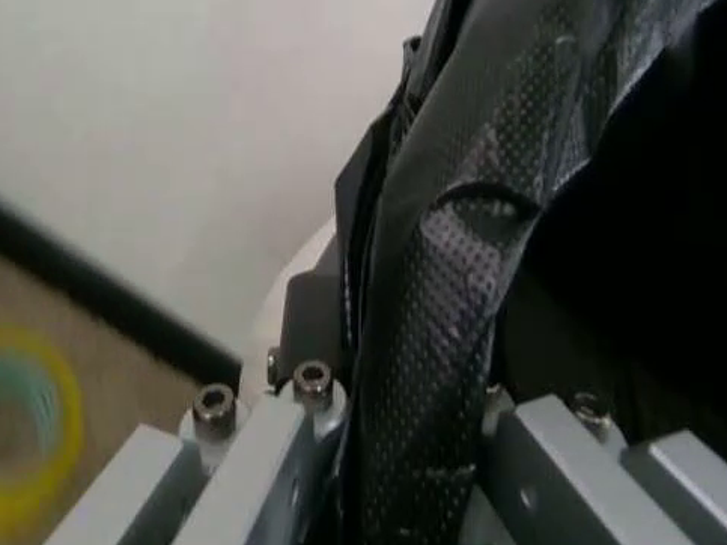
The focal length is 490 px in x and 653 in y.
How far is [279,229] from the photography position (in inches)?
17.85

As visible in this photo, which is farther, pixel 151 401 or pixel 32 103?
pixel 151 401

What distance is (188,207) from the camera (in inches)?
17.13

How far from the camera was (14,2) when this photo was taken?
34.3 centimetres

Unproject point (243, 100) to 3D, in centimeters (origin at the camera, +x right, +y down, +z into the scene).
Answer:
(-9.9, -10.6, 39.2)

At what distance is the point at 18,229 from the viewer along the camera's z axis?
0.43 m

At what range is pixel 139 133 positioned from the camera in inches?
15.68

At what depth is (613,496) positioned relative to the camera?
0.231 ft

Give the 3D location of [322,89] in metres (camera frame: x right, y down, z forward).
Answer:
(-0.034, -0.112, 0.394)

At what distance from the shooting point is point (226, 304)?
490 mm

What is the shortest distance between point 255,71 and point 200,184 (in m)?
0.10

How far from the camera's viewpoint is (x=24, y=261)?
444 mm

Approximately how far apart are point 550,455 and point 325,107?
13.87 inches

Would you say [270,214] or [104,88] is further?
[270,214]

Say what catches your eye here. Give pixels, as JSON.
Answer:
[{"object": "black film", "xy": [447, 337]}]

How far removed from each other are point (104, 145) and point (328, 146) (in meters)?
0.19

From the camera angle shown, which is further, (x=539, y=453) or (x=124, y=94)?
(x=124, y=94)

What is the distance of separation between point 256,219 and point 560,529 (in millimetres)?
397
